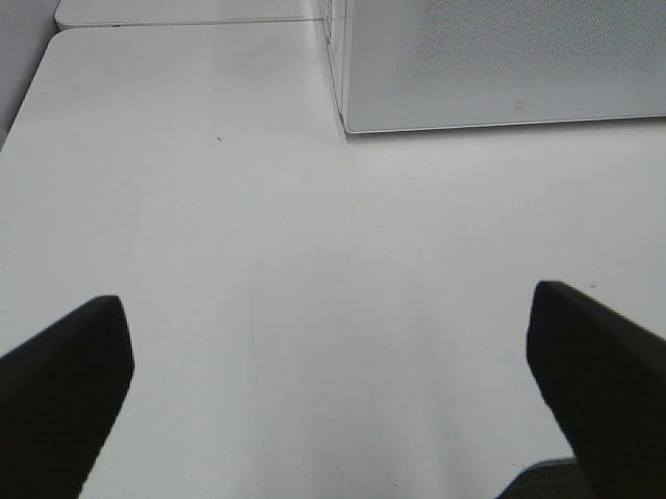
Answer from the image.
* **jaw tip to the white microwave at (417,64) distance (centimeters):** 39.7
